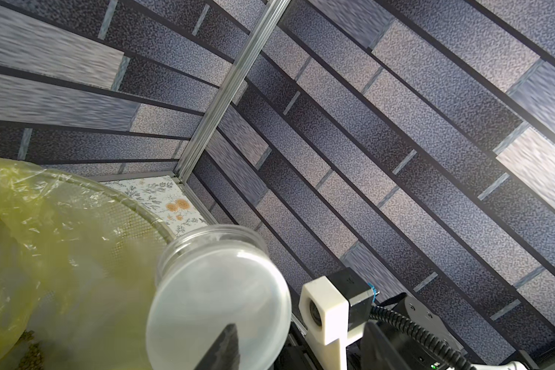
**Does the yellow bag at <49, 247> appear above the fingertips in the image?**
Yes

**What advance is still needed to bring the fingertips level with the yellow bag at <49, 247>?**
About 13 cm

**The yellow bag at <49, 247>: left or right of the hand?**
Left

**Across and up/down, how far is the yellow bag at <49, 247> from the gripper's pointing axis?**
24 cm left / 7 cm down

